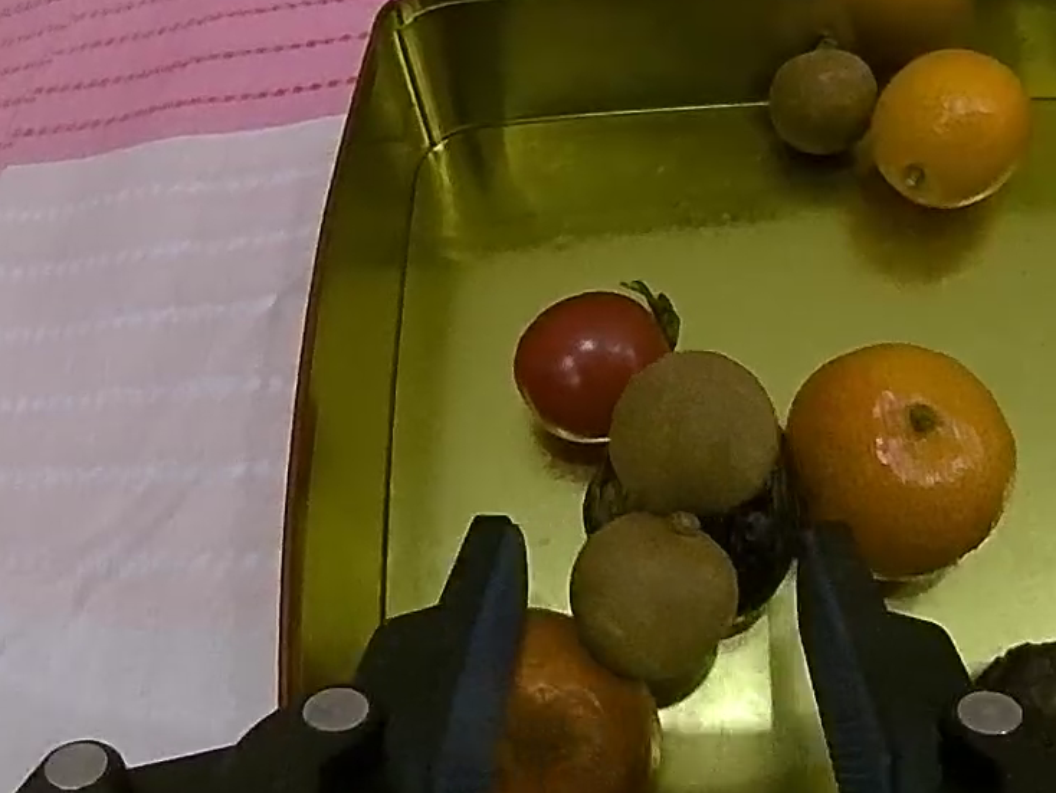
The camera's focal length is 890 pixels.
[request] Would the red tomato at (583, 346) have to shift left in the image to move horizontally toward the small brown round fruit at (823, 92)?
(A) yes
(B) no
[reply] (B) no
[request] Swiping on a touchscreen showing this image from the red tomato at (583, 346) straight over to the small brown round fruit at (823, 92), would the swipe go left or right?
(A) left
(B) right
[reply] (B) right
